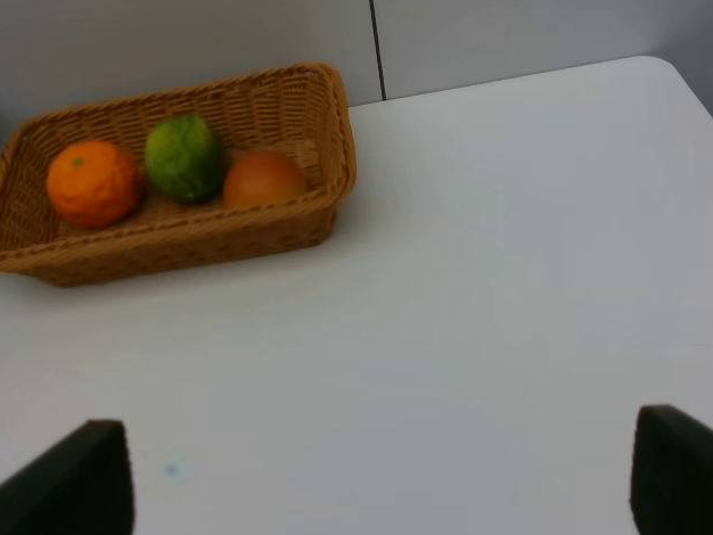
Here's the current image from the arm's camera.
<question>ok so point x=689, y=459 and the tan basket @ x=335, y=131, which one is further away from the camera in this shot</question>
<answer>tan basket @ x=335, y=131</answer>
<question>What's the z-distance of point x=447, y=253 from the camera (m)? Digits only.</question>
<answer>0.53</answer>
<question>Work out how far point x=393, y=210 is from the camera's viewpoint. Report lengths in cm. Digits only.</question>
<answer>57</answer>
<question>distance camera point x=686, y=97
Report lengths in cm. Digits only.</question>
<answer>61</answer>
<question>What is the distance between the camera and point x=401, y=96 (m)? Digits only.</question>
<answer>0.68</answer>
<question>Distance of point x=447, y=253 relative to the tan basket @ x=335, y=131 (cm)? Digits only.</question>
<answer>14</answer>
